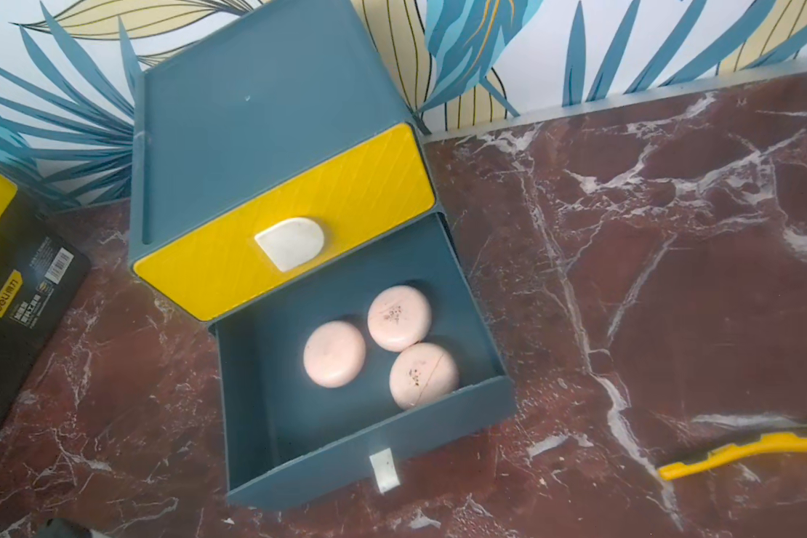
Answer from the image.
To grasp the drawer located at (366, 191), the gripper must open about 5.7 cm.
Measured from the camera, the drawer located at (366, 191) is 30.5 cm away.
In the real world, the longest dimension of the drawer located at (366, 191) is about 18.4 cm.
